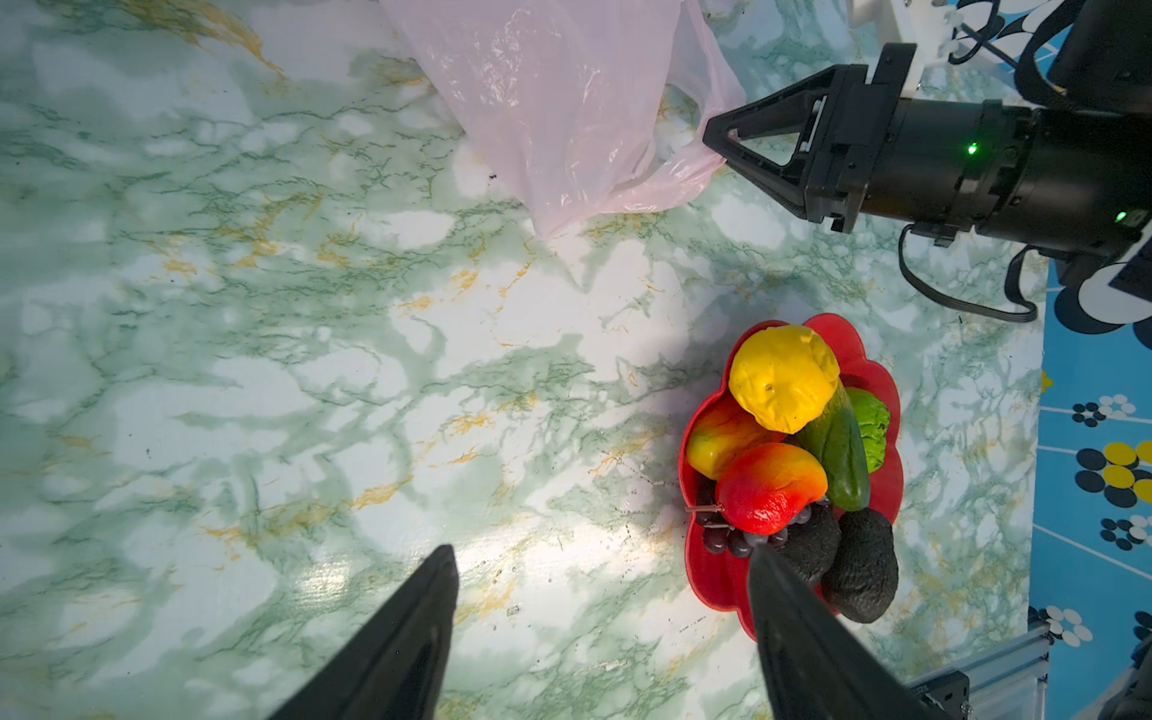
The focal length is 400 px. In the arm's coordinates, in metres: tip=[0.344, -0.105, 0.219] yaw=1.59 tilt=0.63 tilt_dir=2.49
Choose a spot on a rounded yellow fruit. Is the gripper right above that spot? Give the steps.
Rounded yellow fruit: pixel (786, 368)
Going straight down, the gripper lands at: (474, 419)
Gap right in the picture ≈ 0.193 m
Gap up in the picture ≈ 0.033 m
Picture right, in the arm's axes = (cos(yaw), sin(yaw)) = (cos(1.59), sin(1.59)) = (-0.019, 1.000)
Picture up, in the arm's axes = (-sin(yaw), cos(yaw)) = (-1.000, -0.019)
Move = gap right × picture right + gap up × picture up = 0.193 × (-0.019, 1.000) + 0.033 × (-1.000, -0.019) = (-0.037, 0.192) m
Goal = tip + move = (0.344, -0.105) + (-0.037, 0.192) = (0.307, 0.087) m
Distance to move = √((-0.037)² + 0.192²) = 0.196 m
Lined up (within 0.02 m)? 0.196 ≥ 0.02, so no
